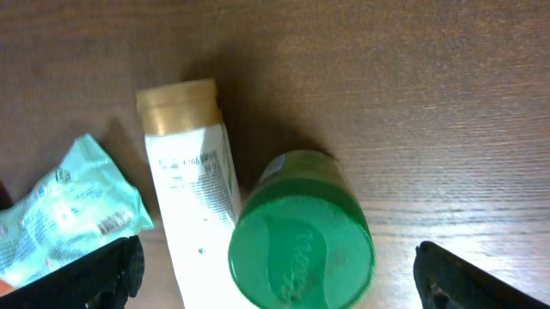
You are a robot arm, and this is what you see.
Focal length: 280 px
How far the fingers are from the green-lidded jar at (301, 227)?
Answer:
approximately 2.8 centimetres
